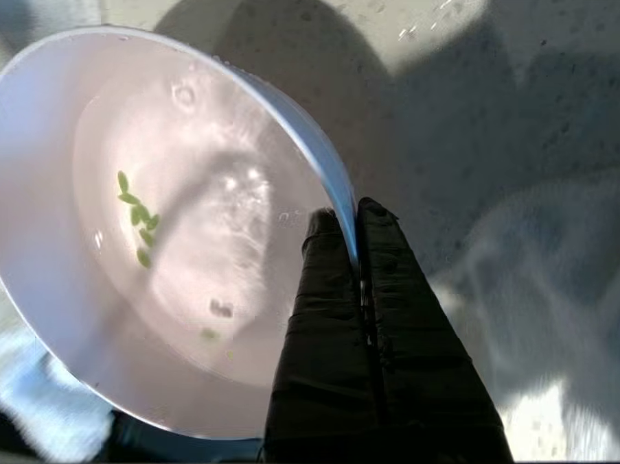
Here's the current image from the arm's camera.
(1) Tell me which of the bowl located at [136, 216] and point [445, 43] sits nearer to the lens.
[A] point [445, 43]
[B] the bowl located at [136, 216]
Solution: [A]
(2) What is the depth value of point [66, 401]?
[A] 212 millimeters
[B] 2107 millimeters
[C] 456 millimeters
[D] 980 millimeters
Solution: [A]
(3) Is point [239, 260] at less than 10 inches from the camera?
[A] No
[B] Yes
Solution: [B]
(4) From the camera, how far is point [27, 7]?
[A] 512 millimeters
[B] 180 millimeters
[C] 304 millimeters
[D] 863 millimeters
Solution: [B]
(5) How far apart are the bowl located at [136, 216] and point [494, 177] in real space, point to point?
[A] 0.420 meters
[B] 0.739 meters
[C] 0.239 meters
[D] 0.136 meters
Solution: [D]
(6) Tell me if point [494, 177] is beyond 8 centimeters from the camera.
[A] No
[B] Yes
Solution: [B]
